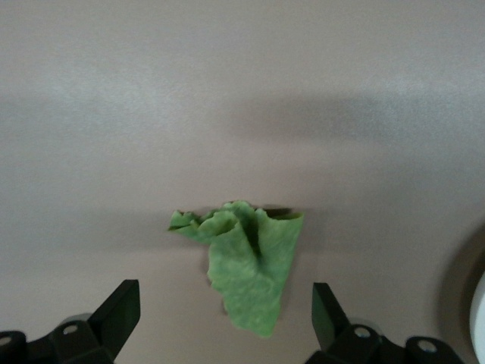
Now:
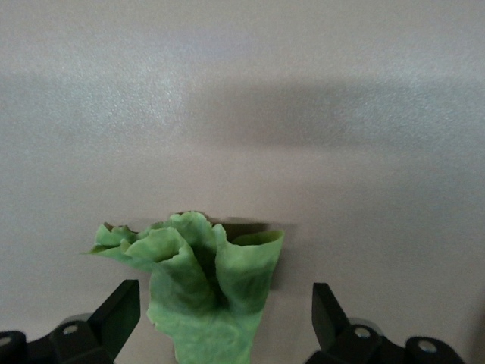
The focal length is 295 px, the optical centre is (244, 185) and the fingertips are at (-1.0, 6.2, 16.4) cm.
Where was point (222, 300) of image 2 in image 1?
[262, 260]
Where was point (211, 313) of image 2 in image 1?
[254, 269]
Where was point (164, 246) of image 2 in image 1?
[223, 223]
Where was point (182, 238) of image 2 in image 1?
[235, 217]
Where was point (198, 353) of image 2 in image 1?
[243, 301]
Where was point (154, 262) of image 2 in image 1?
[214, 236]
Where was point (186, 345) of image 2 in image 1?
[233, 297]
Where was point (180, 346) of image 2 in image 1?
[229, 299]
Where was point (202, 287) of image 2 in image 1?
[249, 251]
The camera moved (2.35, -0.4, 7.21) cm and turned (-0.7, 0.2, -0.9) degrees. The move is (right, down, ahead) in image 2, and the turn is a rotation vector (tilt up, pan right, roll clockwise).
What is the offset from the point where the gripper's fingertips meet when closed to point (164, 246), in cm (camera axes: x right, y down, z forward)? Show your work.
Same point in image 1: (223, 223)
Lens distortion: small
Corrected for the turn = (223, 223) rotated by (0.7, -0.2, 0.9) degrees = (221, 219)
Disparity in x = 221 - 164 = 57 px
Pixels from centre = 221 - 244 = -23 px
Depth = (focal length * move right - pixels from centre * move ahead) / disparity = (295 * 2.35 - (-23) * 7.21) / 57 = (693.25 - (-165.83)) / 57 = 859.08 / 57 = 15.1 cm
Right of the camera = (x - centre x) * depth / focal length = (164 - 244) * 15.1 / 295 = -4.1 cm
Down from the camera = (y - centre y) * depth / focal length = (246 - 185) * 15.1 / 295 = 3.1 cm
Offset = (right, down, depth) - fingertips = (-4.1, 3.1, 15.1) - (-1.0, 6.2, 16.4) = (-3.1, -3.1, -1.3) cm
Is that point where the fingertips would close? no
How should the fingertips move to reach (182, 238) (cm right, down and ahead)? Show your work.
Same point in image 1: (235, 217)
Lens distortion: small
Corrected for the turn = (235, 217) rotated by (0.7, -0.2, 0.9) degrees = (234, 213)
Disparity in x = 234 - 182 = 52 px
Pixels from centre = 234 - 244 = -10 px
Depth = (focal length * move right - pixels from centre * move ahead) / disparity = (295 * 2.35 - (-10) * 7.21) / 52 = (693.25 - (-72.1)) / 52 = 765.35 / 52 = 14.7 cm
Right of the camera = (x - centre x) * depth / focal length = (182 - 244) * 14.7 / 295 = -3.1 cm
Down from the camera = (y - centre y) * depth / focal length = (238 - 185) * 14.7 / 295 = 2.6 cm
Offset = (right, down, depth) - fingertips = (-3.1, 2.6, 14.7) - (-1.0, 6.2, 16.4) = (-2.1, -3.6, -1.7) cm
Is that point where the fingertips would close? no
